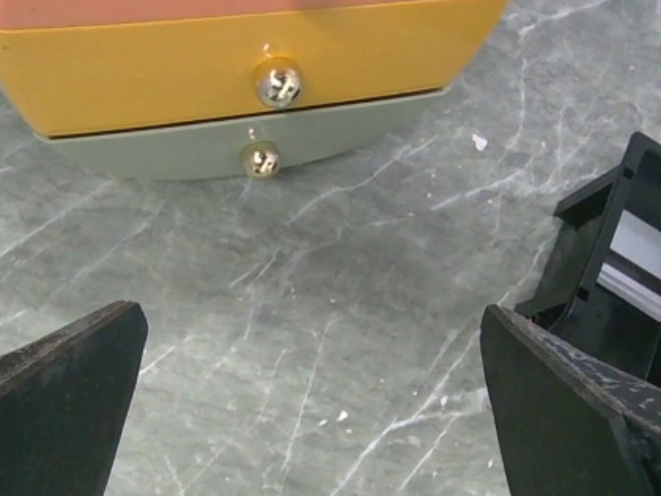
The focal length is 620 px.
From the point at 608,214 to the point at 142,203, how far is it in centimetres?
28.8

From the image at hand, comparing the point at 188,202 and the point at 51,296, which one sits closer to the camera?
the point at 51,296

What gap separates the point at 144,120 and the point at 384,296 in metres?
0.193

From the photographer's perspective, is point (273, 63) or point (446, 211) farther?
point (446, 211)

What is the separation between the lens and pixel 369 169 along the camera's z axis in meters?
0.430

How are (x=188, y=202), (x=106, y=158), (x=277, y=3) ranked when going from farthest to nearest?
(x=188, y=202), (x=106, y=158), (x=277, y=3)

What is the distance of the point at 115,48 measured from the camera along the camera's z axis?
238 mm

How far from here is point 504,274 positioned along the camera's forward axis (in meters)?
0.431

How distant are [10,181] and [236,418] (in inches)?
7.83

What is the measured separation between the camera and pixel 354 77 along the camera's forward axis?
0.304 metres

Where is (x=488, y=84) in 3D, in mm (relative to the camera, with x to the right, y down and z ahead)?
(122, -126, 473)

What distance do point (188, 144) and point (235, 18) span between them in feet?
0.326

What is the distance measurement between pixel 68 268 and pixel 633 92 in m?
0.451

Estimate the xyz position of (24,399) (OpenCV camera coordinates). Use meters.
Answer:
(-0.050, 0.025, 0.101)

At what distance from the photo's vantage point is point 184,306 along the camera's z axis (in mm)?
377

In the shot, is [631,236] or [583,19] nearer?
[631,236]

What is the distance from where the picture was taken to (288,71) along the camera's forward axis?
0.273m

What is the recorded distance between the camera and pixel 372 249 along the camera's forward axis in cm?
41.4

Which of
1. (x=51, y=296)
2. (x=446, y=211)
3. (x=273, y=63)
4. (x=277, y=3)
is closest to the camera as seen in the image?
(x=277, y=3)

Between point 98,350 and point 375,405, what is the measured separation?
0.277 m

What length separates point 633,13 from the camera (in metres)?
0.528

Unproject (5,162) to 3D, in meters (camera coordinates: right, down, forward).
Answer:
(-0.200, -0.052, 0.378)

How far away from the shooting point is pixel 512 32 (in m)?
0.492
